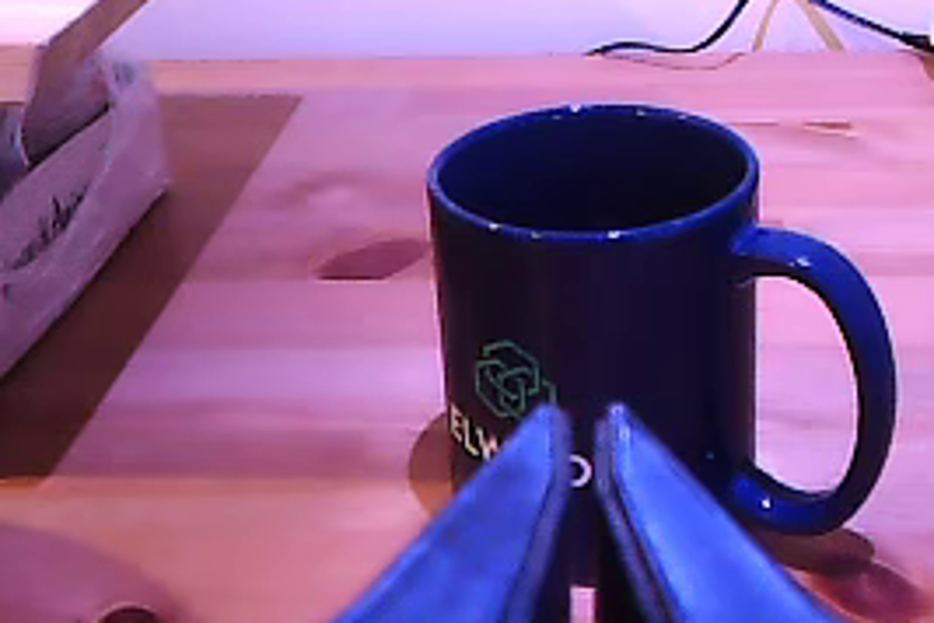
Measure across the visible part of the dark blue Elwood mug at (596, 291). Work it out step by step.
Real size ~ 11.0 cm
Edges: (434, 252), (893, 364)
Apparent size = sqrt((893 - 434)**2 + (364 - 252)**2) = 472 px
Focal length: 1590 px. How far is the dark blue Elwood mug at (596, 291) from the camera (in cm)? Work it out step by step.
Depth = focal length * real size / apparent size = 1590 * 11.0 / 472 = 37.1 cm
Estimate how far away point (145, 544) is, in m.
0.42
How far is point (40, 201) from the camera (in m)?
0.51
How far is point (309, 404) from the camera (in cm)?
47.8
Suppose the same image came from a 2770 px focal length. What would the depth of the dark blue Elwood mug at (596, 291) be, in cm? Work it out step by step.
Depth = focal length * real size / apparent size = 2770 * 11.0 / 472 = 64.6 cm
